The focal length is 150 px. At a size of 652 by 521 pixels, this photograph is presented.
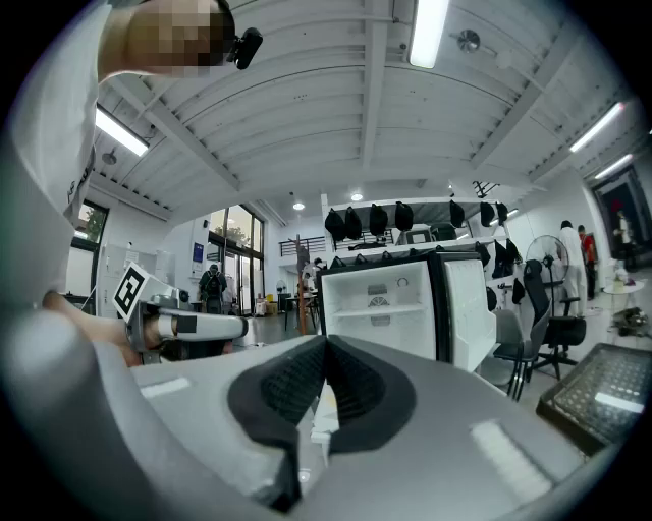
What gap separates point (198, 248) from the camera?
3.037 m

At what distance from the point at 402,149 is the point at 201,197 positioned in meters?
3.210

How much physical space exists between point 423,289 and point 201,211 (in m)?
3.399

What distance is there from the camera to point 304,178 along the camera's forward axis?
2.031m

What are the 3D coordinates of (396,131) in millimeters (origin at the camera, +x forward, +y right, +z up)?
(1455, 854, 1566)

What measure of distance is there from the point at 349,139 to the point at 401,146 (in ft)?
2.390

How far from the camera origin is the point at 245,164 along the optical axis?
176.5 cm

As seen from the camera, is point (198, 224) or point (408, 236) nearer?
point (408, 236)

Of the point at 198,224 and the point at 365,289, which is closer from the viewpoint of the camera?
the point at 365,289

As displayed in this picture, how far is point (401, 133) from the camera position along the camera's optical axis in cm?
147.6

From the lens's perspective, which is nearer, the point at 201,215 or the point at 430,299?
the point at 430,299

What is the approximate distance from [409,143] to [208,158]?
258.6 centimetres

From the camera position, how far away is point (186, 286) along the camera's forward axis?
8.681 ft

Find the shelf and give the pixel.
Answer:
[382, 308]

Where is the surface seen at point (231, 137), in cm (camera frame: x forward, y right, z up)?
(131.0, -108.9, 139.6)

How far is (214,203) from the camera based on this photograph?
7.255 ft

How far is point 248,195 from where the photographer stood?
2161mm

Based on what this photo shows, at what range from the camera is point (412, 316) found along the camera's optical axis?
0.601 m
